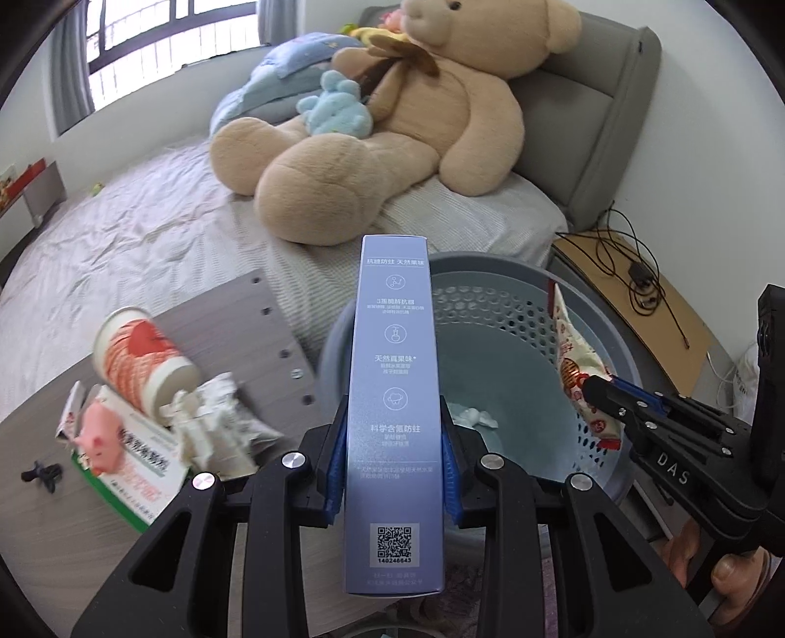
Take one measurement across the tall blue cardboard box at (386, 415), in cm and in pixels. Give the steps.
Physical size ≈ 3.1 cm
Opposite edges: (348, 415), (439, 415)
Size in the image = 439 − 348 = 91 px
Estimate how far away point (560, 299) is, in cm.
19.5
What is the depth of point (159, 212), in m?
0.56
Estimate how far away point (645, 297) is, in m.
0.54
